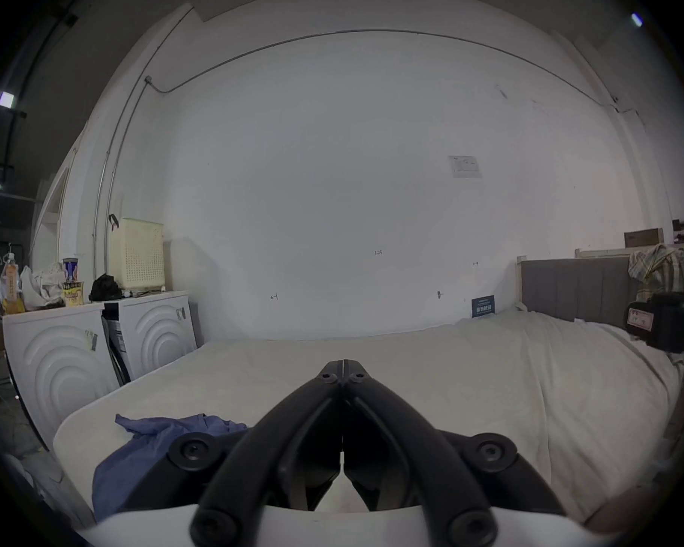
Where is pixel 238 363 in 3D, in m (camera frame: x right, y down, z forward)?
(-0.449, 0.398, 0.817)

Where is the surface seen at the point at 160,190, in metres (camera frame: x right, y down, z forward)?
(-1.581, -0.718, 1.329)

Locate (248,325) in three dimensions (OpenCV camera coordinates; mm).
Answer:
(-604, 338, 1275)

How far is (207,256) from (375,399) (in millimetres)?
1549

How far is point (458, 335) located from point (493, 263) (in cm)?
59.3

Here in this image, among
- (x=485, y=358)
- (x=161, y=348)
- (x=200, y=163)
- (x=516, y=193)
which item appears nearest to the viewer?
(x=485, y=358)

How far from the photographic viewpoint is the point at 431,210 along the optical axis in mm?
1173

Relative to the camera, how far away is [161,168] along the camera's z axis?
132.8 centimetres

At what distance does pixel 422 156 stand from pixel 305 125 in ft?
2.658

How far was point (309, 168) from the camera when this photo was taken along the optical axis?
4.012 ft

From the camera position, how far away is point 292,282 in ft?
4.087

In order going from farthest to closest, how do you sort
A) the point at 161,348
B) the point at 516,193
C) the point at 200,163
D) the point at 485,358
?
the point at 200,163 > the point at 516,193 > the point at 161,348 > the point at 485,358

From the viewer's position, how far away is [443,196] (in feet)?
3.820

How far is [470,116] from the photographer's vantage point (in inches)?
44.09

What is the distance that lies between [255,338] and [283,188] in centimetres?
96.9

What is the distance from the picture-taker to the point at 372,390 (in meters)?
0.081

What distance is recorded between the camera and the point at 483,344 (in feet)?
2.422

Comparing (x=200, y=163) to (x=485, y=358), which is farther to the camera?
(x=200, y=163)

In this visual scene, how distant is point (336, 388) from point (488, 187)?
5.127ft

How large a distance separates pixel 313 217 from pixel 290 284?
416 mm

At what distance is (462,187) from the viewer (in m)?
1.152

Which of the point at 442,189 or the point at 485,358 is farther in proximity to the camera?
the point at 442,189
